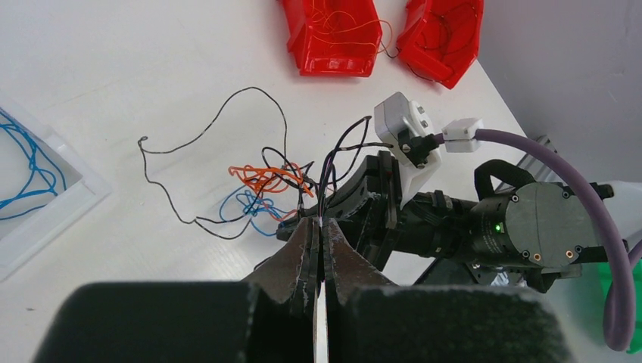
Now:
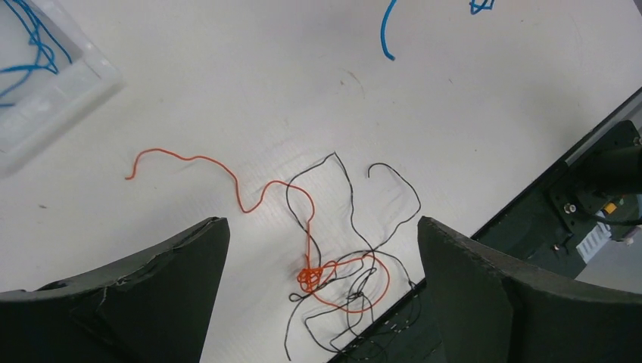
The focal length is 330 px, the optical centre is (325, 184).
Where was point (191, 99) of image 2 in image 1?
[168, 201]
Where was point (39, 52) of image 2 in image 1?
[34, 173]
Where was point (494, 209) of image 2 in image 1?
[419, 271]
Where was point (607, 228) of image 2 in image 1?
[505, 276]
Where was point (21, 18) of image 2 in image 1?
[17, 142]
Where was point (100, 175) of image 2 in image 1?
[86, 274]
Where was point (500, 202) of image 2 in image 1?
[424, 264]
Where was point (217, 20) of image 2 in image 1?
[189, 134]
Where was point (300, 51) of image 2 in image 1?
[258, 155]
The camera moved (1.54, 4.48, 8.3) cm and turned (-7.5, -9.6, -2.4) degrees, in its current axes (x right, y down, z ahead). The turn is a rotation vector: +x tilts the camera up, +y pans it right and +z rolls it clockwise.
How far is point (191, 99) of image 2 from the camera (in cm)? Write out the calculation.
Same point in image 1: (168, 201)
Lens distortion: small
Corrected for the turn = (168, 201) rotated by (7.5, 9.6, 2.4) degrees = (231, 153)
Parallax in y = 153 − 99 = 54 px
Pixels from centre = 153 − 184 = -31 px
Depth = (focal length × move down − pixels from centre × move ahead) / parallax = (330 × 4.48 − (-31) × 8.3) / 54 = (1478.4 − (-257.3)) / 54 = 1735.7 / 54 = 32.1 cm
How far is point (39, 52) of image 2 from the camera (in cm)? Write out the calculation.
Same point in image 1: (34, 173)
Lens distortion: small
Corrected for the turn = (34, 173) rotated by (7.5, 9.6, 2.4) degrees = (119, 123)
Parallax in x = 119 − 39 = 80 px
Pixels from centre = 119 − 325 = -206 px
Depth = (focal length × move right − pixels from centre × move ahead) / parallax = (330 × 1.54 − (-206) × 8.3) / 80 = (508.2 − (-1709.8)) / 80 = 2218 / 80 = 27.7 cm
